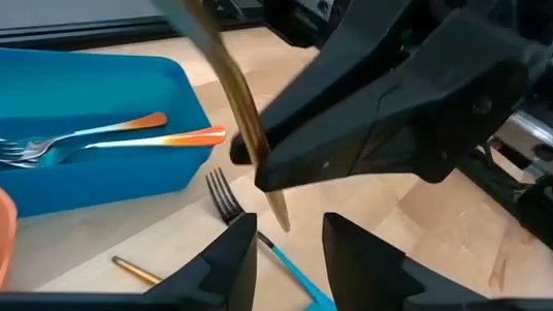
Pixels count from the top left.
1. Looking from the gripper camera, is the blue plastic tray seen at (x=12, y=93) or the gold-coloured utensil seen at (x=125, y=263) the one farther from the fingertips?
blue plastic tray
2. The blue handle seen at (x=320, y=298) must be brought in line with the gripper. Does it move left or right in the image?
left
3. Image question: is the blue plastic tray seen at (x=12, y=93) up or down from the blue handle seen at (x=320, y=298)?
up
